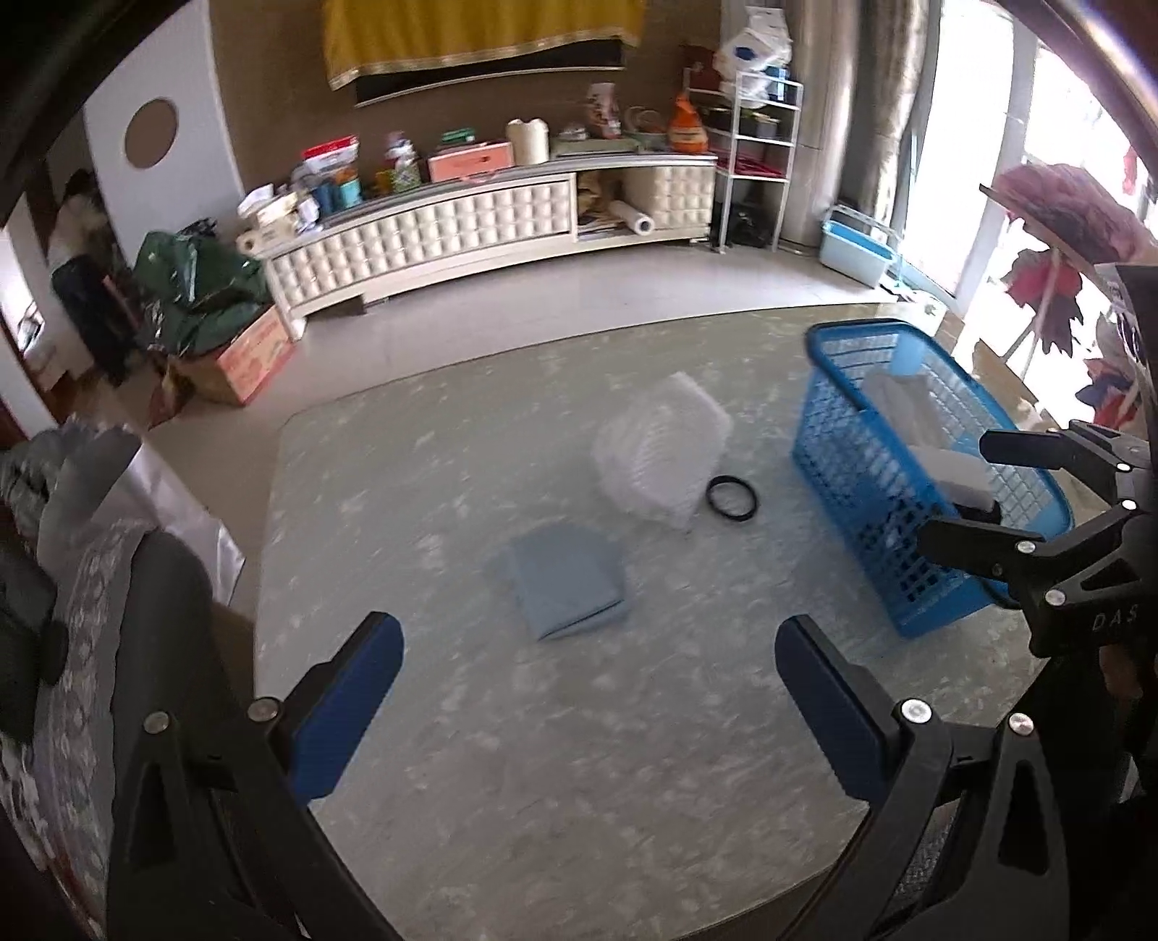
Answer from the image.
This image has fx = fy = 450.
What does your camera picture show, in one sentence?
It shows a home living area with a few items and a blue basket on a mottled tabletop, seen between the jaws of a gripper.
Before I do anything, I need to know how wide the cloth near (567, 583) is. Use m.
0.083 meters
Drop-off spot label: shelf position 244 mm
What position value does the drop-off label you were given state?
244 mm
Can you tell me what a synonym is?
A synonym is a word that means the same, or nearly the same, as another word.
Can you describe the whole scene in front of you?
I'm looking over a pale, mottled tabletop holding a folded grey-blue item, a translucent white item, a black ring and a blue plastic basket with things inside. Behind it, a long cream cabinet with a padded-looking front is topped with assorted household items, next to a white shelf rack and bright glass doors. Dark gripper jaws with blue pads reach in from the bottom, and another gripper is visible on the right.
